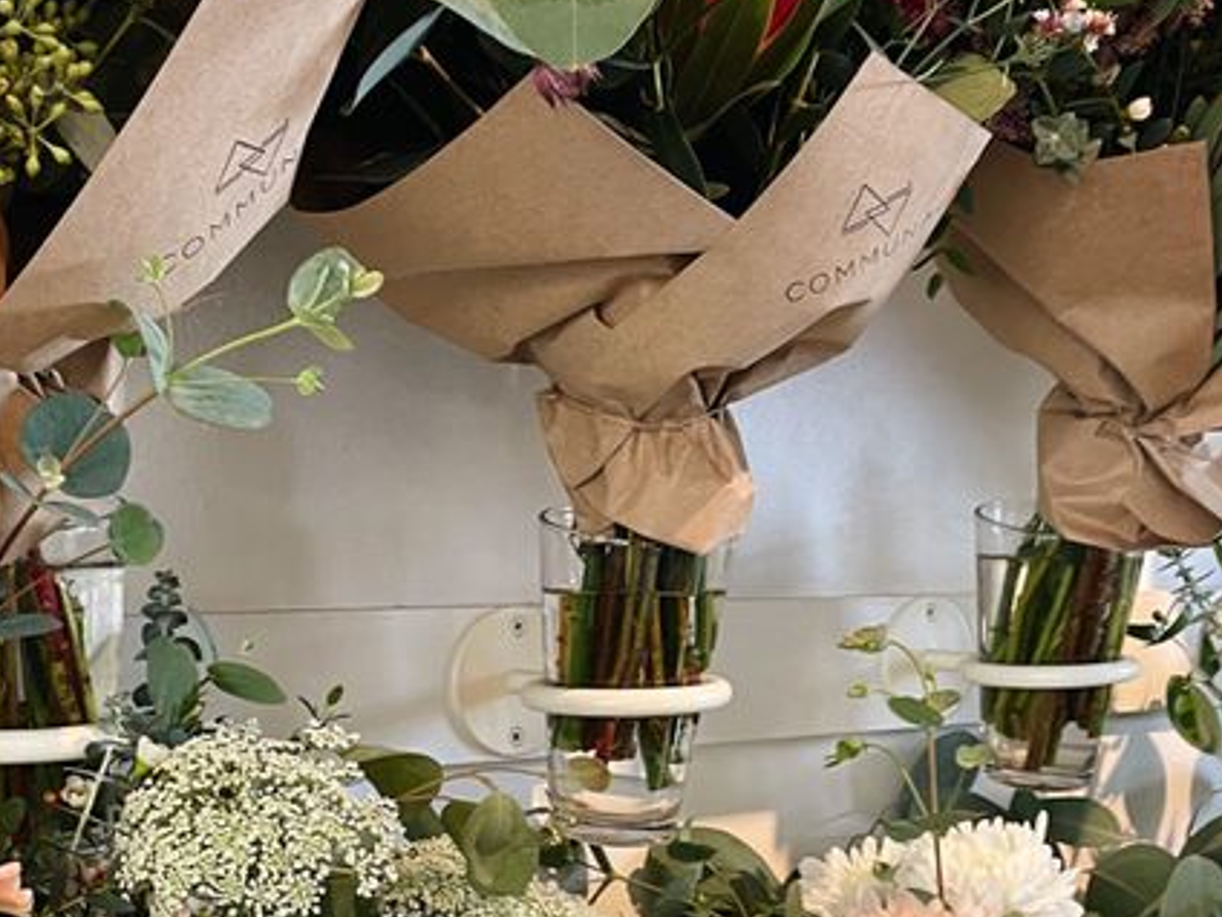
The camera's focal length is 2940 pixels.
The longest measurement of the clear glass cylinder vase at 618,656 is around 12 centimetres.
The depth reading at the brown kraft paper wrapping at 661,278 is 105 centimetres.
